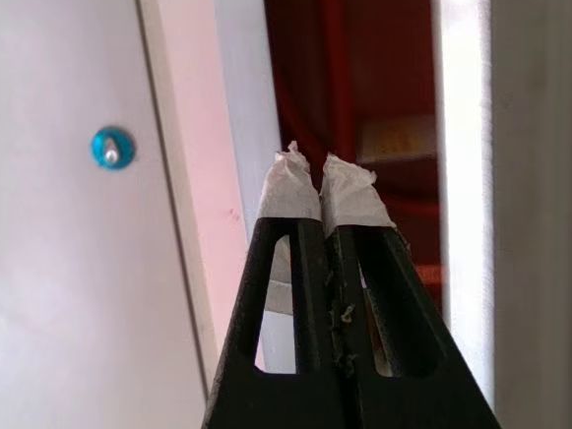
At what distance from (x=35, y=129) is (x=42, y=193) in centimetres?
7.3

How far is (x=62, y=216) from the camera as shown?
719 mm

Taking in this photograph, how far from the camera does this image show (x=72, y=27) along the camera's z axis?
650mm

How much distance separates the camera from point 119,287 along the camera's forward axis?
747 mm

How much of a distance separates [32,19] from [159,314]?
358 millimetres

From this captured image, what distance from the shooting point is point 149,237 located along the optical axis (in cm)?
72.8

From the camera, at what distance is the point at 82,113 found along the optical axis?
68.0 cm

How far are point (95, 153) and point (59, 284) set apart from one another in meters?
0.171

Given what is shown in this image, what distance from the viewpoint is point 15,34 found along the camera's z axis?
2.149 feet

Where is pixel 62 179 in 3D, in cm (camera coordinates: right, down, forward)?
(-25.1, -3.9, 70.5)

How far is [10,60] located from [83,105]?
0.292ft

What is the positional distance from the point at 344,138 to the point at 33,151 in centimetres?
34.3

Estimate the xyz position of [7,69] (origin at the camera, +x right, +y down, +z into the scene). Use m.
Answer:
(-0.298, -0.155, 0.667)

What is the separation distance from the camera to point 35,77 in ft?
2.193

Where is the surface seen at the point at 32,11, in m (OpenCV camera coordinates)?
(-0.263, -0.210, 0.646)

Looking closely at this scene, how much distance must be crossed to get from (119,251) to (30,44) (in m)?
0.245

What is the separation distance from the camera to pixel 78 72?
2.185 ft

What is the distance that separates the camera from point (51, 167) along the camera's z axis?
70.1 centimetres
